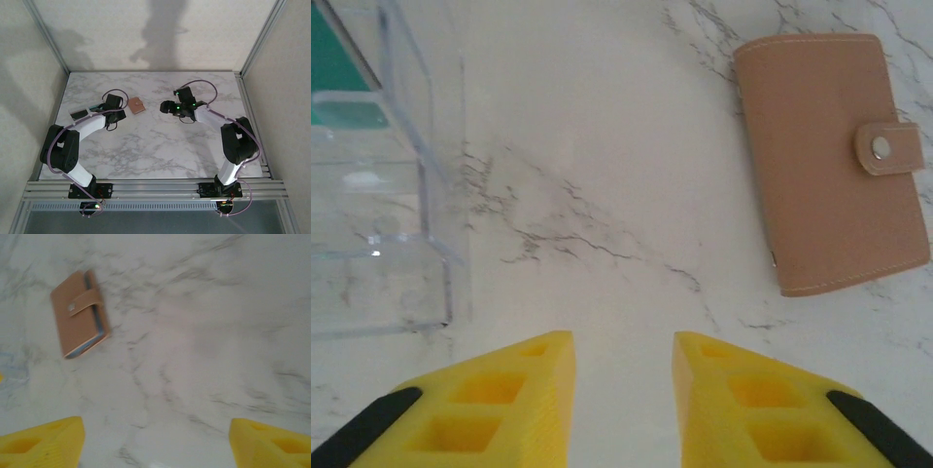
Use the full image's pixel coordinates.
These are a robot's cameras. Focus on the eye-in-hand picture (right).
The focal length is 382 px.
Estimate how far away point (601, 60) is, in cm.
15.5
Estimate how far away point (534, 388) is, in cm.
6.5
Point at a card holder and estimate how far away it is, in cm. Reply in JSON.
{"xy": [831, 161], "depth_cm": 15.3}
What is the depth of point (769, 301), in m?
0.167
